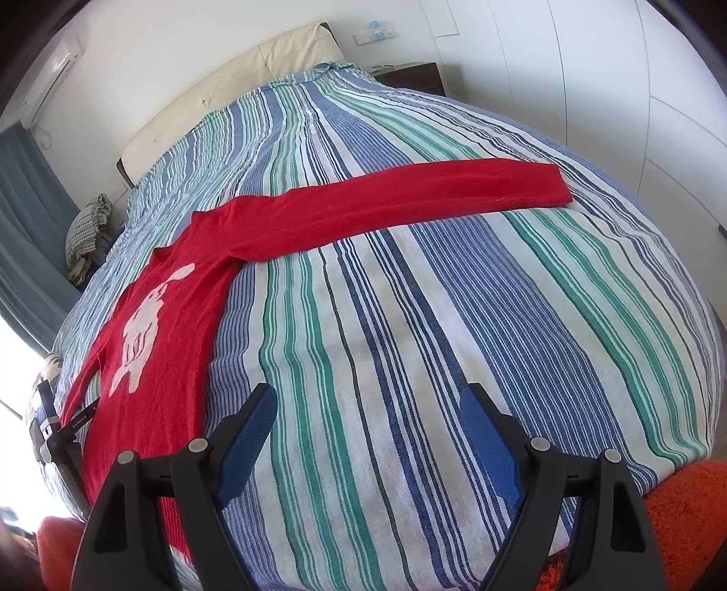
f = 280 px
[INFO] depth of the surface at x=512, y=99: 919 mm
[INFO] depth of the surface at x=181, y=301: 285 mm
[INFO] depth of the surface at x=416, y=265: 193 mm
